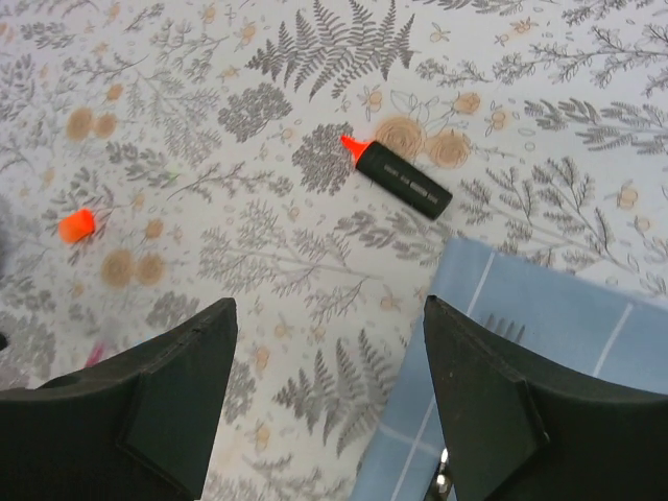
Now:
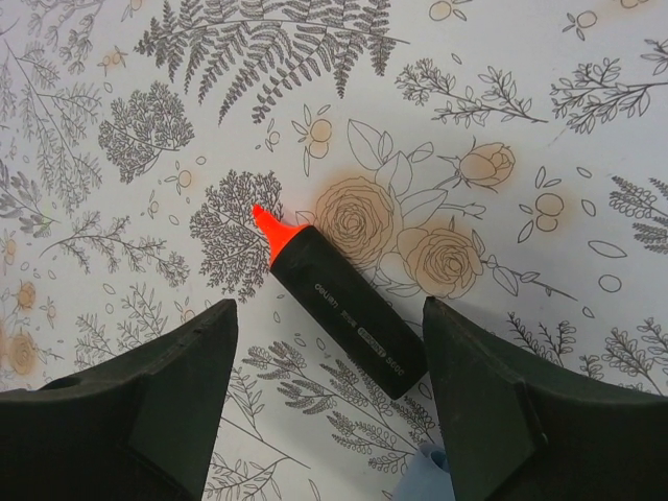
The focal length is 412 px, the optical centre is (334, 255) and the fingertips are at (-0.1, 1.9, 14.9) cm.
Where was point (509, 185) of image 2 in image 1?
[478, 111]
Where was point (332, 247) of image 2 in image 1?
[390, 151]
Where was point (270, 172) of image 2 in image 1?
[346, 122]
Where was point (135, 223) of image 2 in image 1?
[249, 165]
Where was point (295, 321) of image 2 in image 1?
[368, 197]
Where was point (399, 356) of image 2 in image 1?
[433, 194]
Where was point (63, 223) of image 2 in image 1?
[188, 175]
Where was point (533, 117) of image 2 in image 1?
[486, 80]
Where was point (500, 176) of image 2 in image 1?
[473, 108]
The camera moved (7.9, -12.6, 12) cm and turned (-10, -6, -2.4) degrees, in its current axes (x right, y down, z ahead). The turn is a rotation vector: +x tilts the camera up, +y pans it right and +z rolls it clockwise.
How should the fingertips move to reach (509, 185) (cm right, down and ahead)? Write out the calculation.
Same point in image 1: (478, 111)
Lens distortion: small
With the camera's turn undone = (478, 111) rotated by (10, 6, 2.4) degrees = (552, 23)
Disparity in y = 23 - 185 = -162 px
Pixels from centre = 23 - 255 = -232 px
Depth = (focal length * move down - pixels from centre * move ahead) / disparity = (412 * (-12.6) - (-232) * 12) / (-162) = (-5191.2 - (-2784)) / (-162) = -2407.2 / (-162) = 14.9 cm
Right of the camera = (x - centre x) * depth / focal length = (509 - 334) * 14.9 / 412 = 6.3 cm
Down from the camera = (y - centre y) * depth / focal length = (185 - 255) * 14.9 / 412 = -2.5 cm
From the fingertips = (right, down, depth) - fingertips = (6.3, -2.5, 14.9) - (-0.1, 1.9, 14.9) = (6.4, -4.4, 0.0) cm
Would closing now pinch that exact spot? no
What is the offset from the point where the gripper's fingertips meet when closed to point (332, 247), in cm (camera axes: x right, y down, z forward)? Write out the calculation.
Same point in image 1: (390, 151)
Lens distortion: small
With the camera's turn undone = (390, 151) rotated by (10, 6, 2.4) degrees = (446, 71)
Disparity in y = 71 - 247 = -176 px
Pixels from centre = 71 - 255 = -184 px
Depth = (focal length * move down - pixels from centre * move ahead) / disparity = (412 * (-12.6) - (-184) * 12) / (-176) = (-5191.2 - (-2208)) / (-176) = -2983.2 / (-176) = 16.9 cm
Right of the camera = (x - centre x) * depth / focal length = (332 - 334) * 16.9 / 412 = -0.1 cm
Down from the camera = (y - centre y) * depth / focal length = (247 - 255) * 16.9 / 412 = -0.3 cm
From the fingertips = (right, down, depth) - fingertips = (-0.1, -0.3, 16.9) - (-0.1, 1.9, 14.9) = (0.0, -2.2, 2.0) cm
Would closing now pinch that exact spot? no
